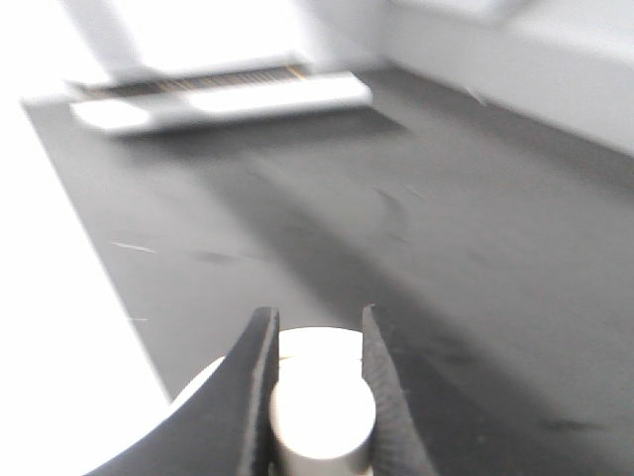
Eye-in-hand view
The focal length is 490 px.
the surface at 344,20 camera distance = 0.97 m.
the surface at 61,48 farther than the surface at 286,214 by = 0.21 m.
the surface at 304,259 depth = 0.45 m.
